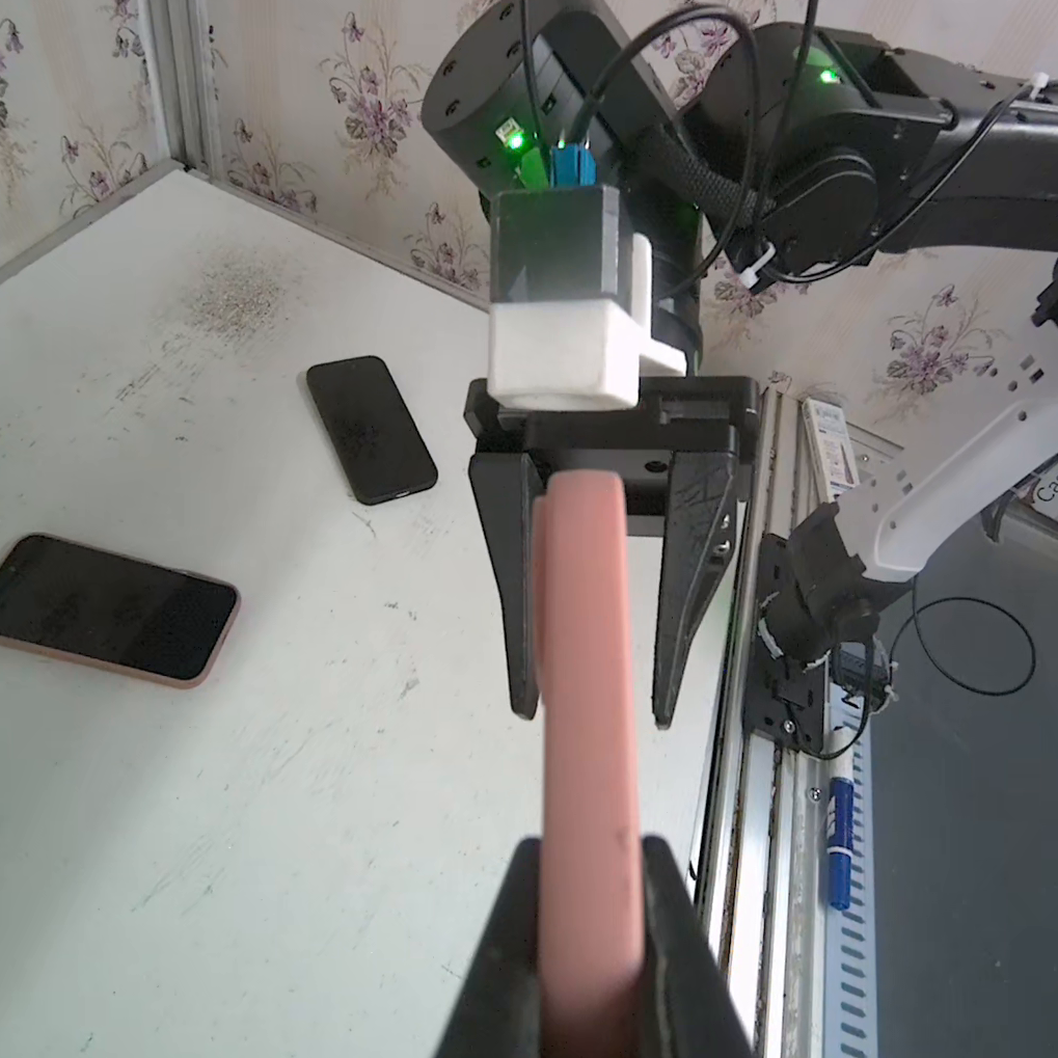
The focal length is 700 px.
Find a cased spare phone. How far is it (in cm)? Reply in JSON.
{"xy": [103, 607], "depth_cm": 47.5}
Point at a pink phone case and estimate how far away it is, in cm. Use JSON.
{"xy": [581, 672], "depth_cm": 8.4}
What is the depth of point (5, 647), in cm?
45.1
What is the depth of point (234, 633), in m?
0.499
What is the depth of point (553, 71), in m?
0.238
